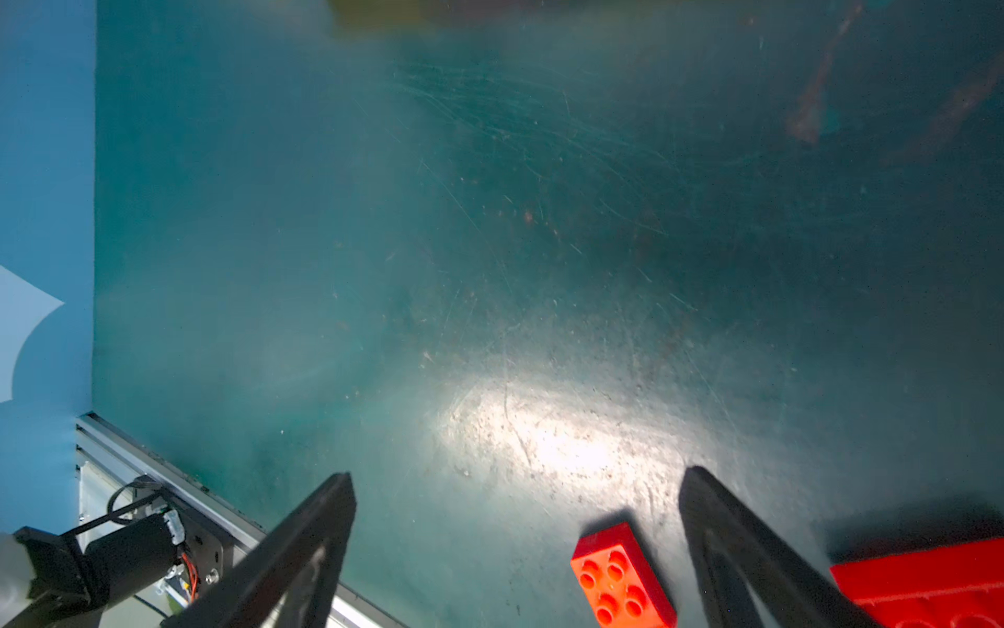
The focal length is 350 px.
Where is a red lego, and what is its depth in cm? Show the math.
Location: (618, 583)
Endpoints: (589, 603), (651, 570)
Span in the image = √((651 − 589)² + (603 − 570)²) = 70 px
Actual span ≈ 3.6 cm
Distance from the camera = focal length × actual span ÷ span in the image = 350 × 3.6 ÷ 70 = 18.0 cm
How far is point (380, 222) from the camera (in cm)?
26.1
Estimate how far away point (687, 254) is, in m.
0.176
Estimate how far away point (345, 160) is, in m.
0.276
